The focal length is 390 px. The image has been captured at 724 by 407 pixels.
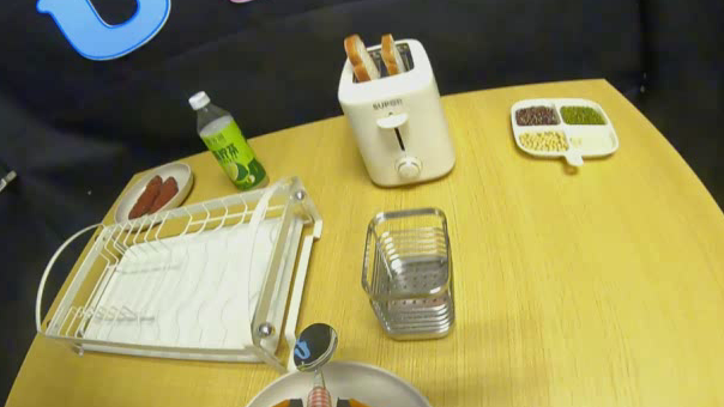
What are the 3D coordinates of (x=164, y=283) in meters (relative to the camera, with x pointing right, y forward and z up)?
(-0.283, 0.504, -0.127)

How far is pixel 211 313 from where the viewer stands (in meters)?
0.434

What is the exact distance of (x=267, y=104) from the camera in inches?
31.50

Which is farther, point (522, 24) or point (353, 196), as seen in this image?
point (522, 24)

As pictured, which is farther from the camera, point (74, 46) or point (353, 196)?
point (74, 46)

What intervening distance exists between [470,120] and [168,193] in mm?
562

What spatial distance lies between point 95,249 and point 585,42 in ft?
3.529

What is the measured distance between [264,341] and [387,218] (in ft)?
0.597

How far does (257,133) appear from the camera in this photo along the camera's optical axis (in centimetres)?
84.6

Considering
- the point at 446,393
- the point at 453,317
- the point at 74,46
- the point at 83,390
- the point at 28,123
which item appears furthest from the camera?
the point at 28,123

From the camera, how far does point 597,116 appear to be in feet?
1.684

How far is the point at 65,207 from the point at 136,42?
0.583 m

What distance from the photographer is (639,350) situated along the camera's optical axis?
0.256 meters

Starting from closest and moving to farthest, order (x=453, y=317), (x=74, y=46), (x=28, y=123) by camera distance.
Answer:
(x=453, y=317) < (x=74, y=46) < (x=28, y=123)

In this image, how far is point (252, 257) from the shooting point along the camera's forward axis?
48.3cm

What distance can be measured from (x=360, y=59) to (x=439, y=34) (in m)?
0.328

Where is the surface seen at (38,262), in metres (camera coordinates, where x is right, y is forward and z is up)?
(-0.876, 0.793, -0.156)

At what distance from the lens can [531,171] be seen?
47.7 cm

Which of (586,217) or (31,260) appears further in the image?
(31,260)

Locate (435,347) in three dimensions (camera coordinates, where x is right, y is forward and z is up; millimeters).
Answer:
(69, 326, -146)

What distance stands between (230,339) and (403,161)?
31.8cm

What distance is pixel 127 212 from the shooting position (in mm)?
703

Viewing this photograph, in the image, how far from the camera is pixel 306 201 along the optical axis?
0.476 m
